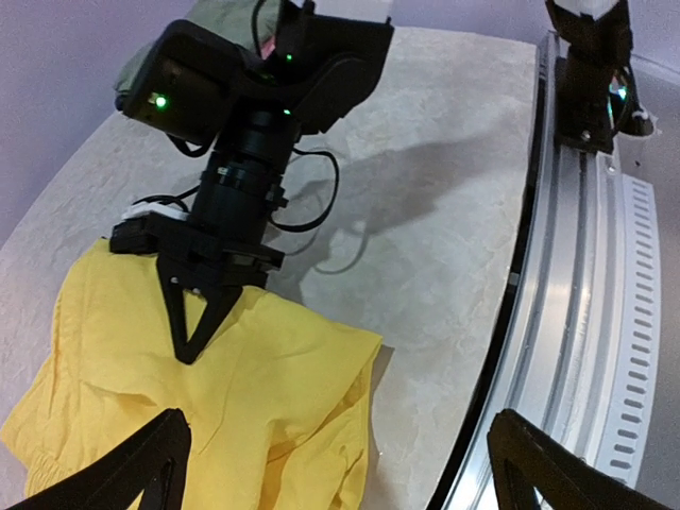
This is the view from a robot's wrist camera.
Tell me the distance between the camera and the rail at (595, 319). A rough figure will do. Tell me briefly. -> Maybe 22 cm.
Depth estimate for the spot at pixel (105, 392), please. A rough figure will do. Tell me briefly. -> Somewhere near 22 cm.
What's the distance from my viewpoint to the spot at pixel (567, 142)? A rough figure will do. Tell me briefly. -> The depth is 32 cm.
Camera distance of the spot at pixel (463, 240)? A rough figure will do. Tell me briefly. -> It's 28 cm away.
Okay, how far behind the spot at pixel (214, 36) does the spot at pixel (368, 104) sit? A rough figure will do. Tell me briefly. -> 22 cm, approximately.
